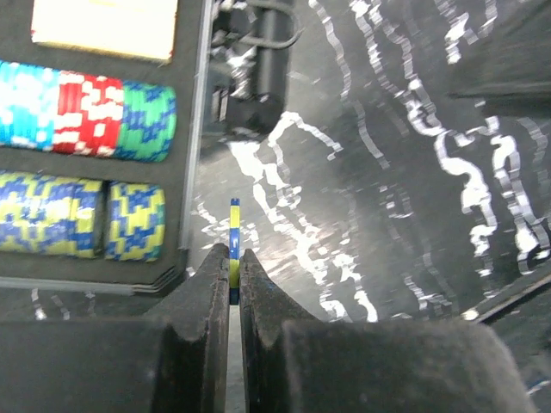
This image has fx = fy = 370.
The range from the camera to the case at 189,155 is 7.5 inches.
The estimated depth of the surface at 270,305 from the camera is 3.4 inches.
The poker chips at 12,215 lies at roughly 6.1 inches from the camera.
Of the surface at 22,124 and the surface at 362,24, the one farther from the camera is the surface at 362,24.
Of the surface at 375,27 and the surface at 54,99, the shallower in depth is the surface at 54,99.
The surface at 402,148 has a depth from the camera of 11.3 inches.
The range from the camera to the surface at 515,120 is 12.5 inches.
